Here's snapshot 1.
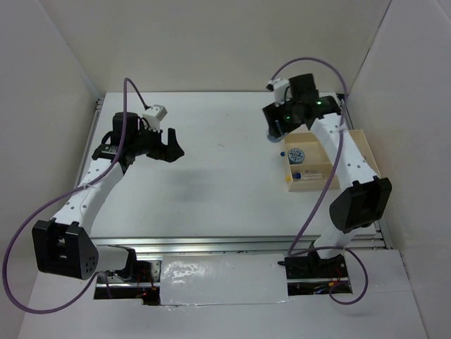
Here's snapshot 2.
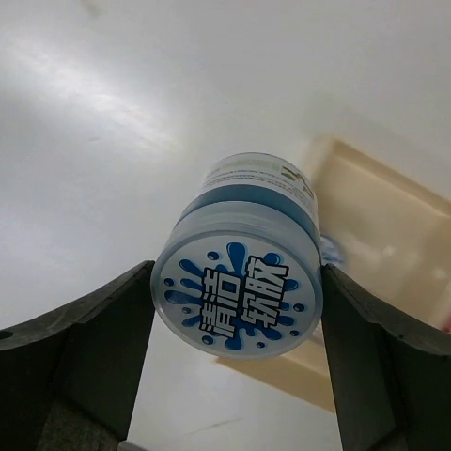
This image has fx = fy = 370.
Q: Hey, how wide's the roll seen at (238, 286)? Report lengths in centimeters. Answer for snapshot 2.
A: roughly 5.6 centimetres
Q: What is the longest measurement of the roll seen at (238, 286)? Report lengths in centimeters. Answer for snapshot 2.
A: roughly 8.4 centimetres
